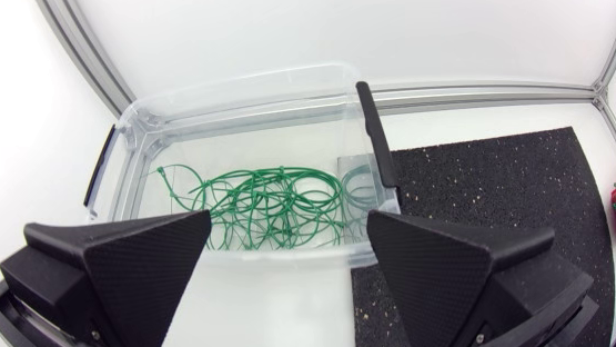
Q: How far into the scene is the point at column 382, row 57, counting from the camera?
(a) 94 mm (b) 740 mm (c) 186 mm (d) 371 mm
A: (d) 371 mm
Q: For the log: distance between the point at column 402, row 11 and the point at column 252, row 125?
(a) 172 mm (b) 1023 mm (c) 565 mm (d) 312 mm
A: (d) 312 mm
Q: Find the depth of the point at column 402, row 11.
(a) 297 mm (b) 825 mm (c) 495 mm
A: (a) 297 mm
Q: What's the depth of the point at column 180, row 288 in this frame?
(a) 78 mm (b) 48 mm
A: (a) 78 mm
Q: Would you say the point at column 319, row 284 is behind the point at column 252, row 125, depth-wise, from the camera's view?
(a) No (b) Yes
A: (a) No
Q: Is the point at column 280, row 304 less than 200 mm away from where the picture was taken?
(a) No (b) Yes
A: (a) No
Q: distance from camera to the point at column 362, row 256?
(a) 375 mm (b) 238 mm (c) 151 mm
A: (c) 151 mm
